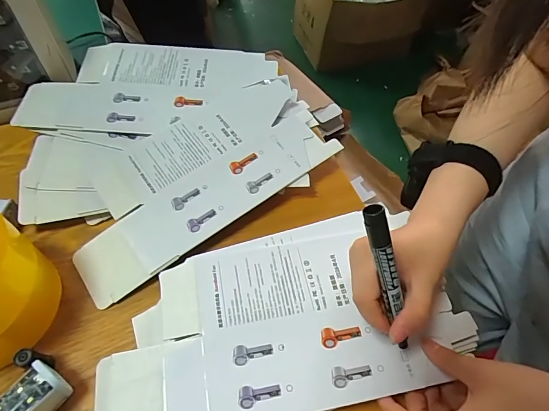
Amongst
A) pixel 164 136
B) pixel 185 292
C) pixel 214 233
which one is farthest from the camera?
pixel 164 136

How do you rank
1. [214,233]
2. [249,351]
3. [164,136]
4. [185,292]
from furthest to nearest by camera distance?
[164,136] → [214,233] → [185,292] → [249,351]

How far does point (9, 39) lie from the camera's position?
40.5 centimetres

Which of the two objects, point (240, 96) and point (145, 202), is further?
point (240, 96)

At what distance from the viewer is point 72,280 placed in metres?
0.351

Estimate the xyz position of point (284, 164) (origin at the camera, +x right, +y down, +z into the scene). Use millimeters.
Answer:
(11, -44, 400)

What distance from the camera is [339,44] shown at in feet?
5.051

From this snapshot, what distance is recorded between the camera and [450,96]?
153.2 cm

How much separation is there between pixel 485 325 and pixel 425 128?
1039 mm

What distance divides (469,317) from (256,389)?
0.188 meters

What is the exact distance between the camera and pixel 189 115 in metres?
0.424

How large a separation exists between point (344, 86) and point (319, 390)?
1578 millimetres

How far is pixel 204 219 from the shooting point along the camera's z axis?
37.0cm

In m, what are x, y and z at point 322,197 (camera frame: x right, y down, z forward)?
(0.054, -0.009, 0.417)

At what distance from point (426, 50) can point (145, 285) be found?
6.013 feet

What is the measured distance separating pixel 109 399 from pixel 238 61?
1.261ft

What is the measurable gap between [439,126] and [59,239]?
150.9 centimetres

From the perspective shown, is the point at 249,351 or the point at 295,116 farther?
the point at 295,116

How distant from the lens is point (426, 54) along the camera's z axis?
1777 mm

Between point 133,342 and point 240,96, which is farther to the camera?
point 240,96

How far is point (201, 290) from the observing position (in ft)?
1.052

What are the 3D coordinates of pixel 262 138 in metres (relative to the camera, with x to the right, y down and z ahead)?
(-0.014, -0.074, 0.411)

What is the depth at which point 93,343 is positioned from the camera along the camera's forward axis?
0.320 meters
